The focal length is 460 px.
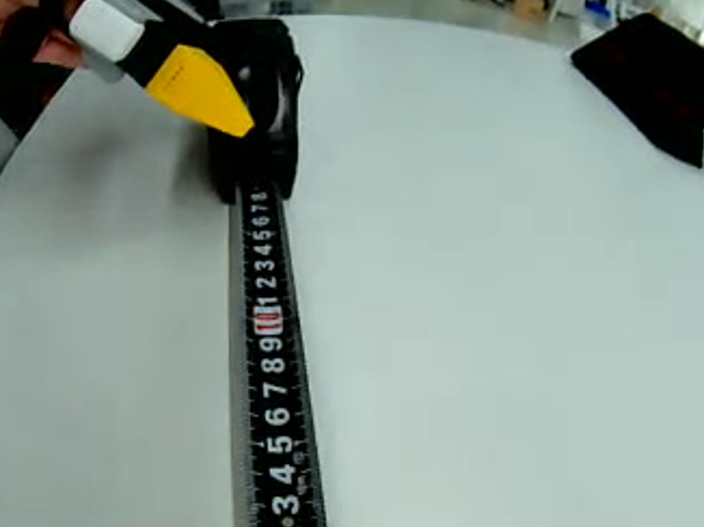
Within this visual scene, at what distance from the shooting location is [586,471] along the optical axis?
0.150 meters

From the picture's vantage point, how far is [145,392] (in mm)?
155

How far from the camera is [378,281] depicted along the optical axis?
205 mm

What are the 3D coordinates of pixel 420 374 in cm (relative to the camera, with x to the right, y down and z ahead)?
(2.7, 4.3, 17.3)

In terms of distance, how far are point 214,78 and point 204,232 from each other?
0.076 metres

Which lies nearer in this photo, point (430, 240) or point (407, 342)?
point (407, 342)

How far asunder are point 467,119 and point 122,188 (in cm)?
24.2

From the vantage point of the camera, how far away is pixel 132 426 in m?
0.144

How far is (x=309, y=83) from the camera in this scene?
34.9 centimetres

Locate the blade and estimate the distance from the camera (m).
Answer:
(273, 413), 0.144 m

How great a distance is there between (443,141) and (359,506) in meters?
0.237

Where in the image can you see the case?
[253,89]

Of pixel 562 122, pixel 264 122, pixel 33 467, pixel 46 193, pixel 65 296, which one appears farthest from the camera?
pixel 562 122

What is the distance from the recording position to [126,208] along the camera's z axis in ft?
0.750

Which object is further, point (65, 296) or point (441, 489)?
point (65, 296)

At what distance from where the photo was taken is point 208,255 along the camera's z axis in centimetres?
20.7

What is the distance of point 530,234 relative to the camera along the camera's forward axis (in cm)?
23.9

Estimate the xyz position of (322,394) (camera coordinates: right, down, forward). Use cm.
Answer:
(-1.0, 4.8, 16.3)

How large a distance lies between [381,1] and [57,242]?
11.494ft
